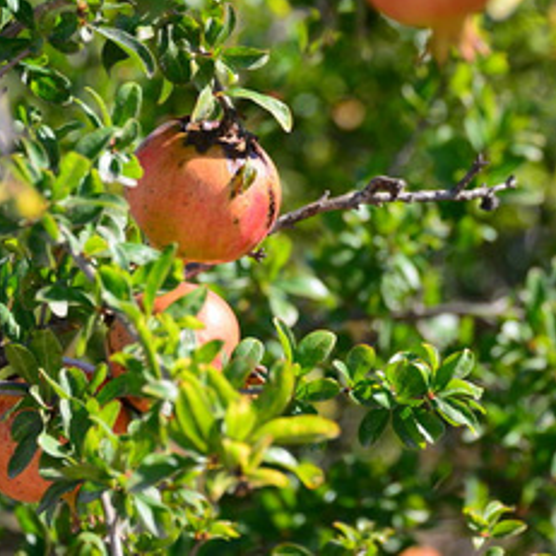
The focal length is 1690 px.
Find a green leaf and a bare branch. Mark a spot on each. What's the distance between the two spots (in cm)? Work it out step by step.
Green leaf: at (299, 429), depth: about 81.0 cm
Bare branch: at (393, 196), depth: about 99.6 cm
Gap in the image plane: about 12.3 cm
Depth gap = 99.6 - 81.0 = 18.6 cm
Distance = sqrt(gap in the image plane^2 + depth gap^2) = sqrt(12.3^2 + 18.6^2) = 22.3 cm
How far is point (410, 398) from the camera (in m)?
1.014
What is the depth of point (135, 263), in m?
0.900
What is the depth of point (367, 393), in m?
1.009
